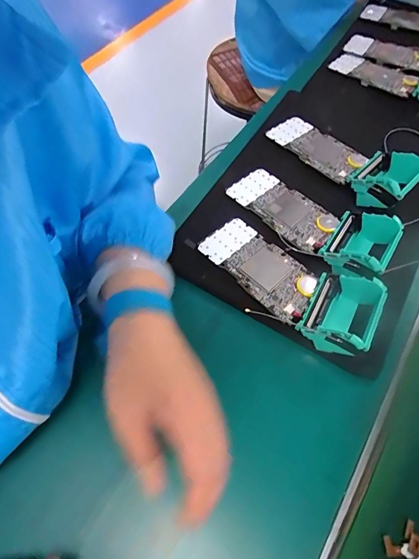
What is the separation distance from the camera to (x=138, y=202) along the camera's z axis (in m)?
0.289

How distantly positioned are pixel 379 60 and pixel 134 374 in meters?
0.623

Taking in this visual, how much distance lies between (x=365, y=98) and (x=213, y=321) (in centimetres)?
44.5

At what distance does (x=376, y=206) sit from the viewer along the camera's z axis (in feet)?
1.292

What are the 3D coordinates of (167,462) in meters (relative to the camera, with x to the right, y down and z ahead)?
(-0.026, 0.115, 0.212)

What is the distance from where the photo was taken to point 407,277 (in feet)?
1.309

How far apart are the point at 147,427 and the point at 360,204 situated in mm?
346

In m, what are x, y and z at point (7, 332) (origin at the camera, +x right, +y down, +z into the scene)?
(-0.121, 0.032, 0.203)

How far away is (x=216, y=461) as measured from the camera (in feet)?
0.704

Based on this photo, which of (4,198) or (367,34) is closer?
(4,198)

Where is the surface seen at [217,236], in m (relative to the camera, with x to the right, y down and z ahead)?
(0.009, -0.048, 0.377)

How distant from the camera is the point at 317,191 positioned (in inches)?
16.10

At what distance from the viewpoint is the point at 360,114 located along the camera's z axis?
0.536 metres

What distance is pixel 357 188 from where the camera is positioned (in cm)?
39.4

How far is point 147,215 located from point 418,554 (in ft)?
1.078

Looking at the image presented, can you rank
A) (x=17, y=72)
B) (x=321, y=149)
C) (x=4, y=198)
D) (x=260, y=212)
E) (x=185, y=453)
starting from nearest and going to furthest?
(x=17, y=72), (x=4, y=198), (x=185, y=453), (x=260, y=212), (x=321, y=149)

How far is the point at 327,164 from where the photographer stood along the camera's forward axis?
1.401 feet

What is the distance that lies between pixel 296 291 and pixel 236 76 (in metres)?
0.849

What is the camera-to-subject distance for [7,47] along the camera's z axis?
157 mm

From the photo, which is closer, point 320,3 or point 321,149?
point 321,149

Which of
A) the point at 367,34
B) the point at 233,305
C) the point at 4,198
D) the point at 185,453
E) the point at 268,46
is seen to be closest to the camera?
the point at 4,198

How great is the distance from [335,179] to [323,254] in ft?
0.417

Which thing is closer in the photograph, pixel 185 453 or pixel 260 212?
pixel 185 453
